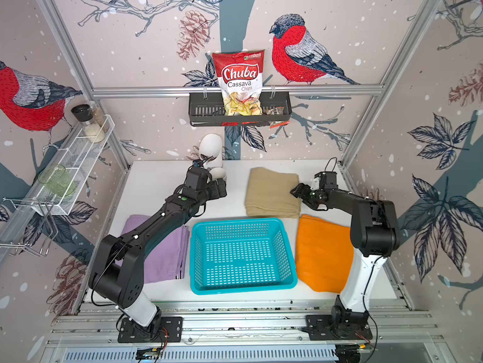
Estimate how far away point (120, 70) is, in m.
0.902
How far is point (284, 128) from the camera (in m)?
1.157
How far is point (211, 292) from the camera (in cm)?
72.4
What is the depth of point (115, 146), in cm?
115.2
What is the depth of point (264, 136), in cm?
118.1
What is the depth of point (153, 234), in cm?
53.1
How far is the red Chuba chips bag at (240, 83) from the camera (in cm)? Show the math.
Opposite edges: (219, 83), (262, 83)
Physical span ≈ 15.7 cm
Apparent span = 262 - 219 = 43 px
Focal length ≈ 230 px
Distance from the camera = focal length · physical span / apparent span = 230 · 15.7 / 43 = 84.0 cm
